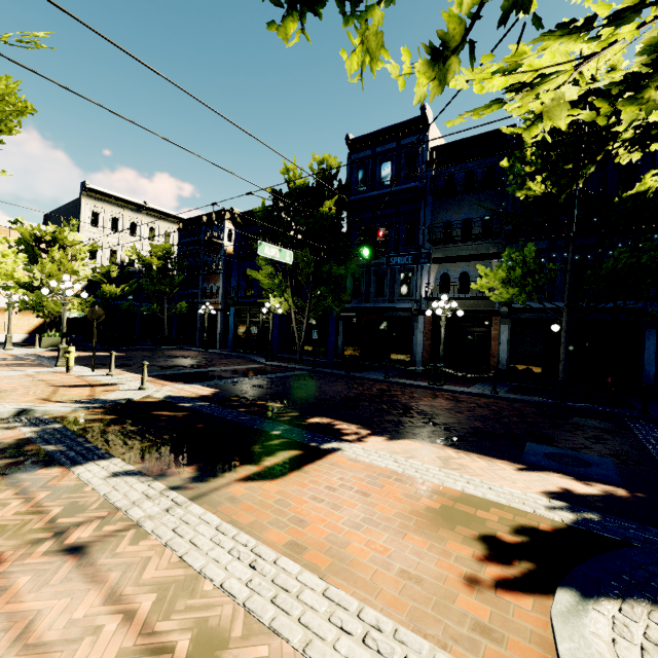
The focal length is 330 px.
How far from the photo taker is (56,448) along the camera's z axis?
5.34 metres

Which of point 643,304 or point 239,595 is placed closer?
point 239,595

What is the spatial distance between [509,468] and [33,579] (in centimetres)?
613

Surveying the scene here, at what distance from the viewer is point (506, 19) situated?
126cm

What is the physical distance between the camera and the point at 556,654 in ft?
7.38

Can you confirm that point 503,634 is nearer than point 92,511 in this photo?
Yes

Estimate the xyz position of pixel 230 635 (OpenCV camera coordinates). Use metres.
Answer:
(-0.68, 2.13, 2.29)

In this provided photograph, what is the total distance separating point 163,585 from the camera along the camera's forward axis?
2.70m

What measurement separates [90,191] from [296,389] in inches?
1167

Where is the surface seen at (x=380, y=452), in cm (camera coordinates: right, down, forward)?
(93, 222, 589)

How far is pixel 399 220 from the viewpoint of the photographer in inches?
762

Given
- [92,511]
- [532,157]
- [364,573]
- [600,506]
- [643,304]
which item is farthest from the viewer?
[643,304]

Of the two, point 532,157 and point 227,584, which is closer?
point 227,584

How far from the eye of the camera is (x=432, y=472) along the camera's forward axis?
516 cm

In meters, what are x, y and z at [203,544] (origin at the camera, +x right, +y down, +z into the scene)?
(-1.23, 2.10, 3.21)

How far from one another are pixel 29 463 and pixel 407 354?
16.3 metres

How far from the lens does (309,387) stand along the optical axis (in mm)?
12273

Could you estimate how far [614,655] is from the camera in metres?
2.24

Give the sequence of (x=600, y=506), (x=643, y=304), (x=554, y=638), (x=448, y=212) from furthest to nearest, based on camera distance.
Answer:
(x=448, y=212) > (x=643, y=304) > (x=600, y=506) > (x=554, y=638)

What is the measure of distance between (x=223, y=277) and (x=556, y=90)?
2840cm

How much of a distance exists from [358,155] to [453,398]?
1651 cm

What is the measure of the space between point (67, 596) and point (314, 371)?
13816mm

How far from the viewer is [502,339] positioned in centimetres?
1568
